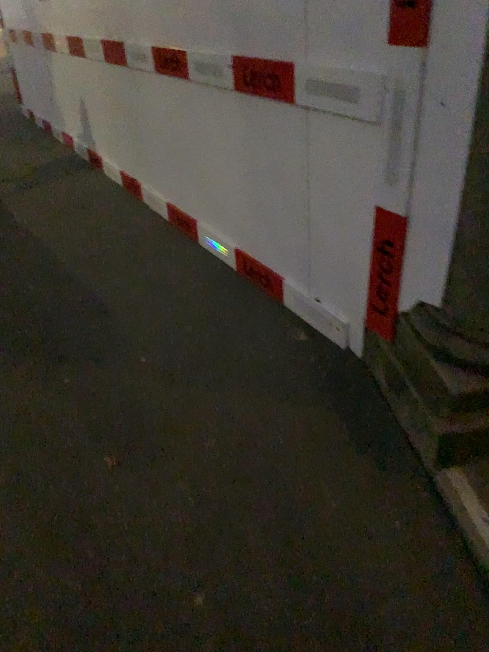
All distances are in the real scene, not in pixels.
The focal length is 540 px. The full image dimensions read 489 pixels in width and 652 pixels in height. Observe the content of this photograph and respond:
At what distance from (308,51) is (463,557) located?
175cm

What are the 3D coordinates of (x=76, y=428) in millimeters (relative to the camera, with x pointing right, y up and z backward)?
(-646, -422, -2088)

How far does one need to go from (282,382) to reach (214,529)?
74 centimetres

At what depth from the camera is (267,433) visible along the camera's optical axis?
1.99 meters

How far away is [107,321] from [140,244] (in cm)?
95

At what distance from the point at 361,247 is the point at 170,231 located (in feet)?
6.28

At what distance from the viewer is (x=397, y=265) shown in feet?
6.22

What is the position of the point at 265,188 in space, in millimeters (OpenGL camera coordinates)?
(103, 627, -2594)

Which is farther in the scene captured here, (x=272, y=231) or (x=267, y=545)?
(x=272, y=231)

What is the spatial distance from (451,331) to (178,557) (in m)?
1.09

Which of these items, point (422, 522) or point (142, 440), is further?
point (142, 440)

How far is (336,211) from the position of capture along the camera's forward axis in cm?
213

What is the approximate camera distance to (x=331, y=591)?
1459 mm

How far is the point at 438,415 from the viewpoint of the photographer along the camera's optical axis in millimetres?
1729

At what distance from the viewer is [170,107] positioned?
10.8ft

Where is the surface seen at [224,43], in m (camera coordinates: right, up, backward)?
(-0.09, 1.26, -2.47)

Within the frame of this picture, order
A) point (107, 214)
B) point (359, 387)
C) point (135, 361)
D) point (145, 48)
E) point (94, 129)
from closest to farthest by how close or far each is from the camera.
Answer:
point (359, 387) < point (135, 361) < point (145, 48) < point (107, 214) < point (94, 129)

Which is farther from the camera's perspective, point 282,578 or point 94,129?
point 94,129

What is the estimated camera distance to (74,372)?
93.8 inches

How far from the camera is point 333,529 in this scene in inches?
63.9

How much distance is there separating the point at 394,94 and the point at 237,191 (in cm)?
130

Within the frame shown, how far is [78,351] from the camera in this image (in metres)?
2.51

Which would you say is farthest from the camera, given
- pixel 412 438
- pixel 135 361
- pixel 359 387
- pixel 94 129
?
pixel 94 129
